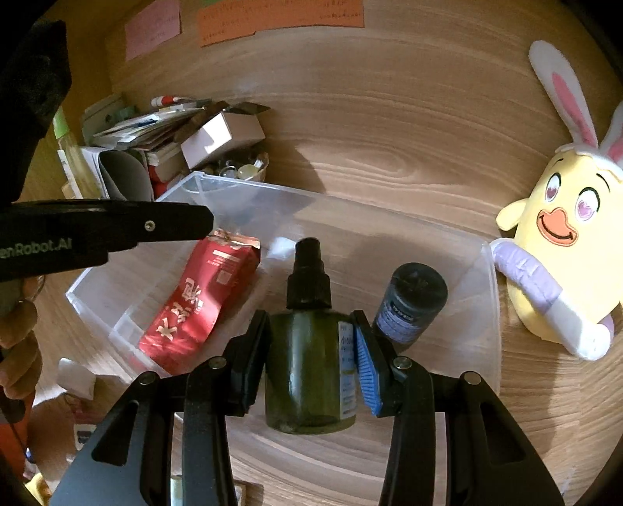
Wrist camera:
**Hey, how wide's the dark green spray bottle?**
around 34 millimeters

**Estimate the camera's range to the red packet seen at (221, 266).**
around 187 millimeters

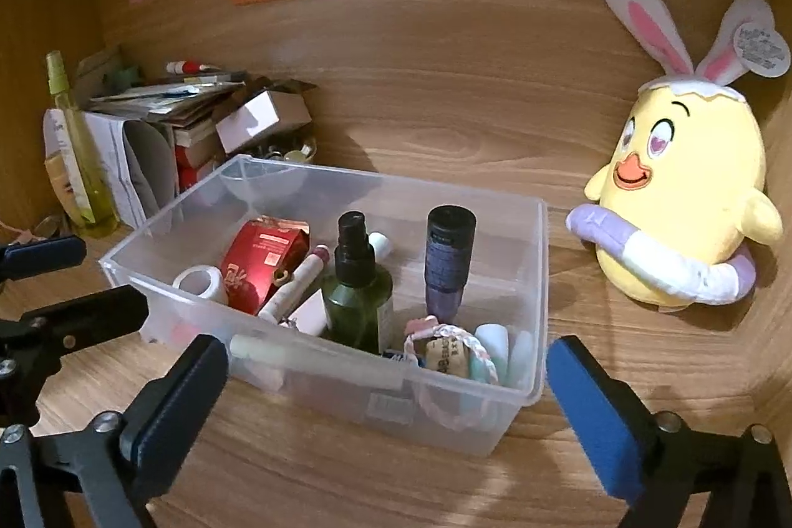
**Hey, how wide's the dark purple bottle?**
around 25 millimeters

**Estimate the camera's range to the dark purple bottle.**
around 198 millimeters

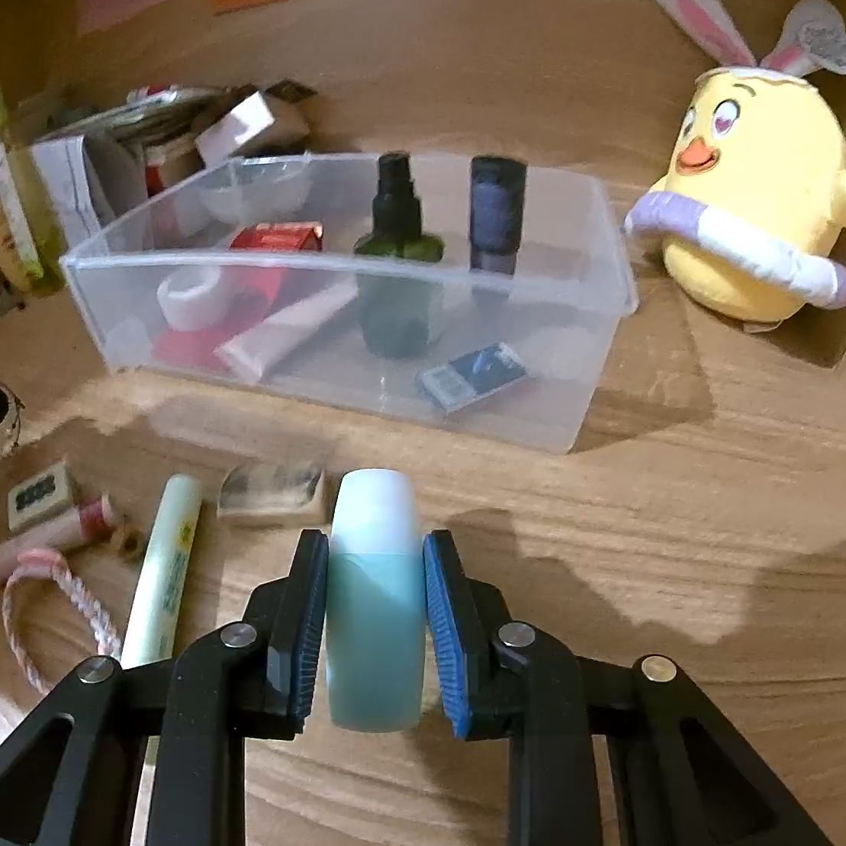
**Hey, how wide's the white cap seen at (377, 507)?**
around 21 millimeters

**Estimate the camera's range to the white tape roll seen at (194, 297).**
around 189 millimeters

